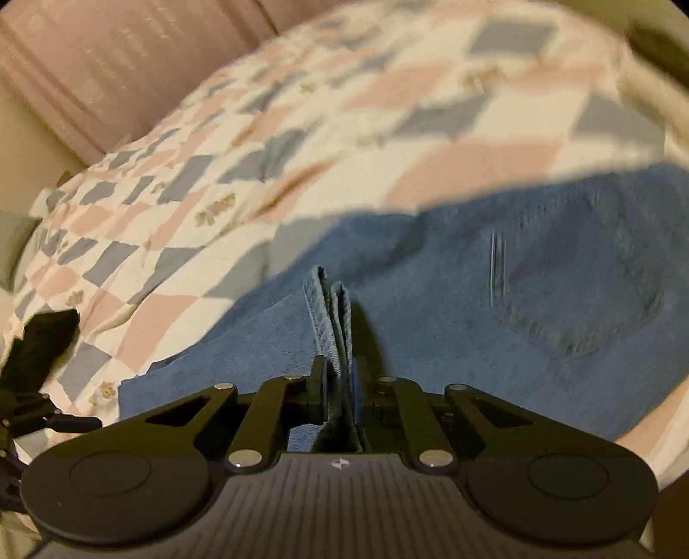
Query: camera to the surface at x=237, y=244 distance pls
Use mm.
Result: roughly 386 mm
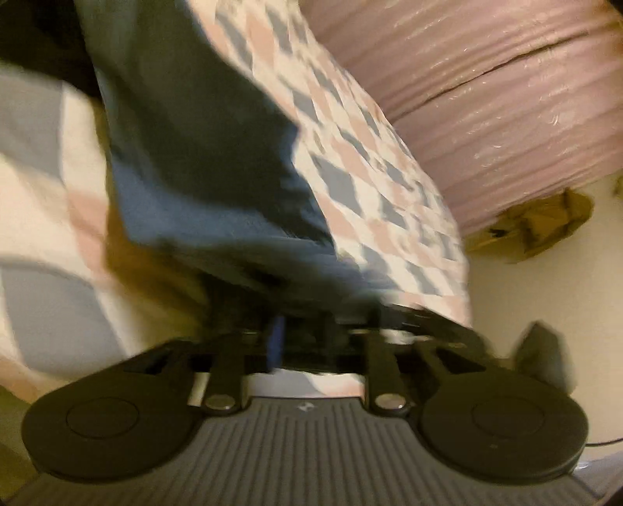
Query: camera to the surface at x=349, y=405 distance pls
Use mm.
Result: roughly 61 mm
